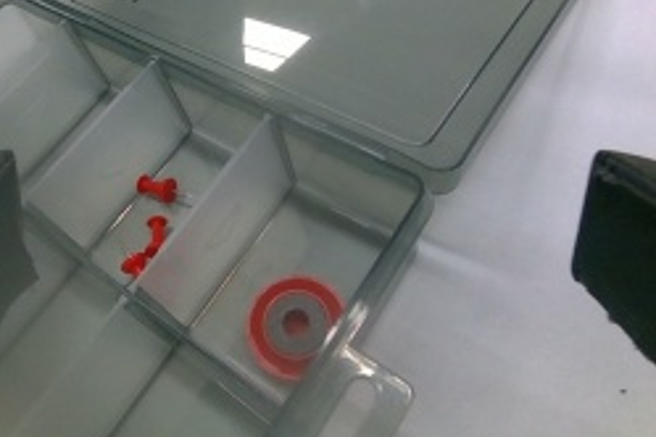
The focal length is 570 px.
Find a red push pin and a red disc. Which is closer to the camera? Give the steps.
Red push pin: pixel (154, 188), depth ≈ 20.3 cm
Red disc: pixel (301, 288), depth ≈ 17.1 cm
Comparison: 17.1 < 20.3
Answer: red disc
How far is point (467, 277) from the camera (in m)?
0.167
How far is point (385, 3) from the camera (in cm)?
23.3
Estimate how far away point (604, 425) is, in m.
0.139
